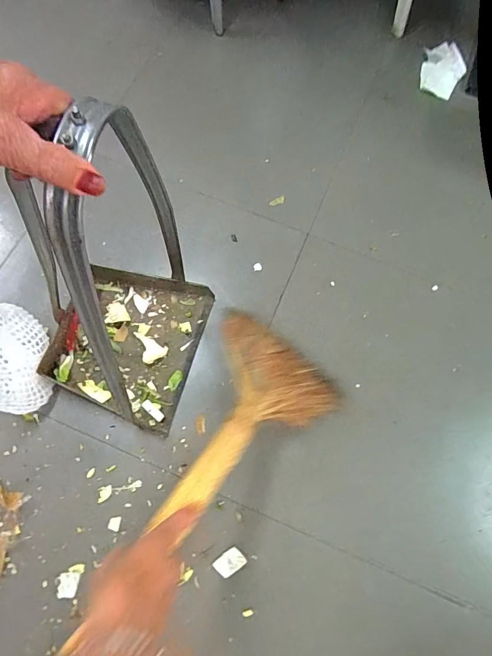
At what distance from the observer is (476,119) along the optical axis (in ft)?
3.435

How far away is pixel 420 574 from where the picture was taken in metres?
0.681

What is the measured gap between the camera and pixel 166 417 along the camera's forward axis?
75.0cm

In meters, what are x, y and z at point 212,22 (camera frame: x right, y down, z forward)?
(-0.097, -0.875, 1.095)

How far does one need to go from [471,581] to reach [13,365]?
894mm

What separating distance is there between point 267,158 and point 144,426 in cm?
70.9

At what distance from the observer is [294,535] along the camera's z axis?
69.9cm

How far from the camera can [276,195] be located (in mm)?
938

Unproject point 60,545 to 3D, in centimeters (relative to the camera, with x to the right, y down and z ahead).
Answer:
(-32.9, 38.6, 67.9)

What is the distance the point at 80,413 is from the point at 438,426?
711 millimetres

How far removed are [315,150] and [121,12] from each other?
0.706 meters

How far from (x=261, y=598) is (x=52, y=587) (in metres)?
0.362

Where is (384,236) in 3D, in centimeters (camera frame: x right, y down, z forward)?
(33.0, -21.6, 90.8)

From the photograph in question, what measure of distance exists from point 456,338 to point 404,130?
23.91 inches

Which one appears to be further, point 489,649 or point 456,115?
point 456,115

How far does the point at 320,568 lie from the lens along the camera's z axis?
2.229 ft

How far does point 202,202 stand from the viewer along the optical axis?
913 mm

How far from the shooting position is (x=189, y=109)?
112.5 cm

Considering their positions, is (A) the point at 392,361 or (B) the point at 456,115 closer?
(A) the point at 392,361

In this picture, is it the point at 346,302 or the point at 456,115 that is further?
the point at 456,115

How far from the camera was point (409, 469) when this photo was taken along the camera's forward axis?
74.1 centimetres
